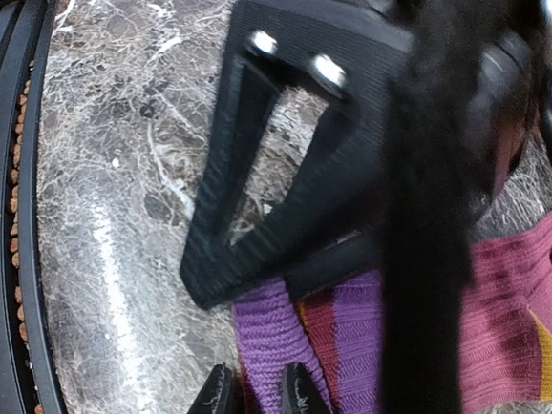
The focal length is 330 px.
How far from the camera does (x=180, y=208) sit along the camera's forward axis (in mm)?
127

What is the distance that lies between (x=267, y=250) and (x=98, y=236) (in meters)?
0.090

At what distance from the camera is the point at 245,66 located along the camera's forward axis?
0.063 meters

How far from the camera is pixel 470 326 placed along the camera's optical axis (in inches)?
4.44

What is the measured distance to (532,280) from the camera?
0.123 metres

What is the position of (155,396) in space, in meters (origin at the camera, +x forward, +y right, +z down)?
(0.094, -0.041, 0.065)

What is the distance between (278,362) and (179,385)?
0.036m

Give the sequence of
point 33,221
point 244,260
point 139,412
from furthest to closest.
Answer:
1. point 33,221
2. point 139,412
3. point 244,260

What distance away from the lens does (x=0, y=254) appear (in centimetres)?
10.6

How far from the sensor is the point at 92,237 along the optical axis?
4.60 inches

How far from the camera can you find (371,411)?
9.3cm

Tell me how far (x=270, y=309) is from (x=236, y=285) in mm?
35

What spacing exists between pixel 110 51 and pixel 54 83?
1.58 inches

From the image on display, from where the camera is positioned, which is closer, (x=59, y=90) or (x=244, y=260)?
(x=244, y=260)

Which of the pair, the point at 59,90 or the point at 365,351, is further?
the point at 59,90

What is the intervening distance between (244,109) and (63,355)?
4.23 inches

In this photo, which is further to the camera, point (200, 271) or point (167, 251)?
point (167, 251)

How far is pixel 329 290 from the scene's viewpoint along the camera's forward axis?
0.366ft

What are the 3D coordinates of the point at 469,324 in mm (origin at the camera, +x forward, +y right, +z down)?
(113, 80, 48)

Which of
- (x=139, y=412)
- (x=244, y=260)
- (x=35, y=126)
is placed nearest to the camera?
(x=244, y=260)

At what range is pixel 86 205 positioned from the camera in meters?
0.123

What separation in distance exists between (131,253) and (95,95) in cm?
9.5

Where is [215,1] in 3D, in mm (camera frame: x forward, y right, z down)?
(204, -42, -150)
